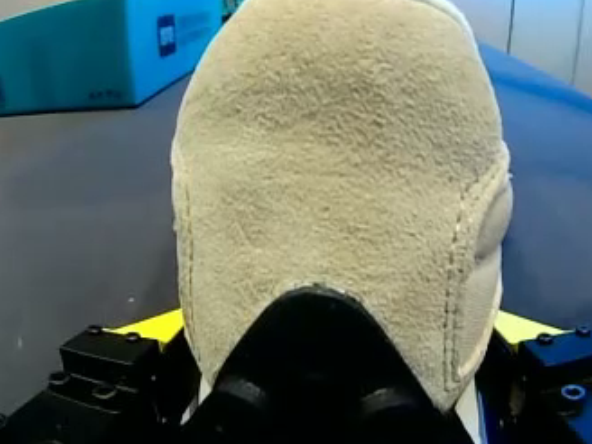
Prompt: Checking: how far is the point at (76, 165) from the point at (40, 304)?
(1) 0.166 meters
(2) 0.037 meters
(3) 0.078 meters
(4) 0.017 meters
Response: 1

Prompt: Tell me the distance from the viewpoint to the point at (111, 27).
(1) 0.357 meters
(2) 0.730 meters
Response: 1

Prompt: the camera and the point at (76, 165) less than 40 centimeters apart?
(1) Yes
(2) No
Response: 1

